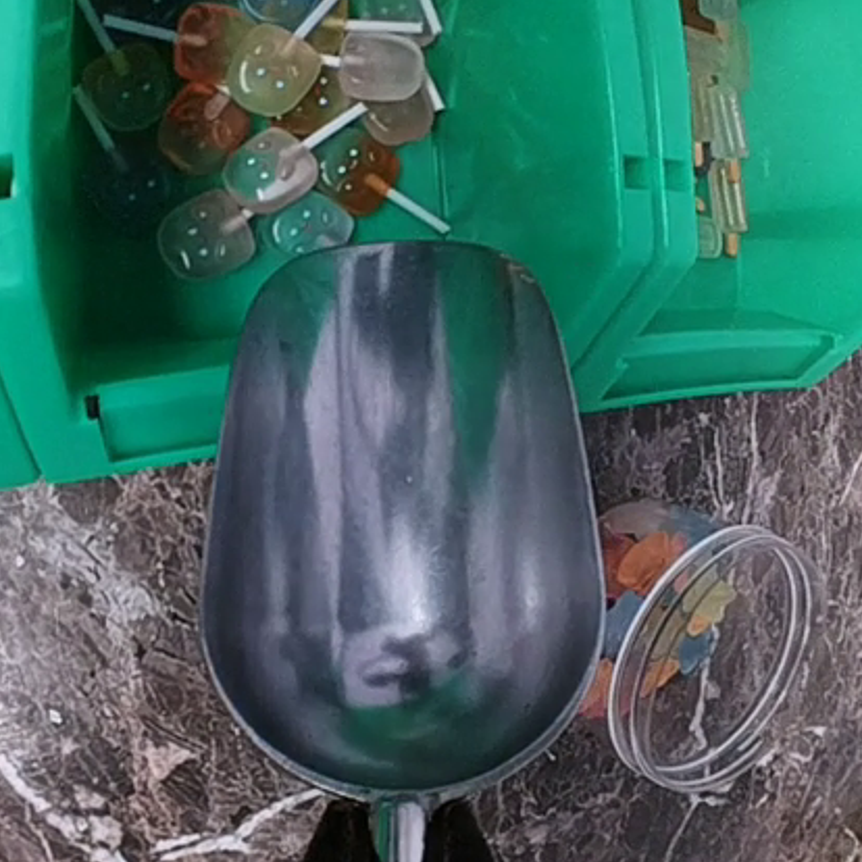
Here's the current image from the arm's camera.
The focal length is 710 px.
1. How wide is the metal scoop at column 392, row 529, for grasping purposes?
Probably around 0.056 m.
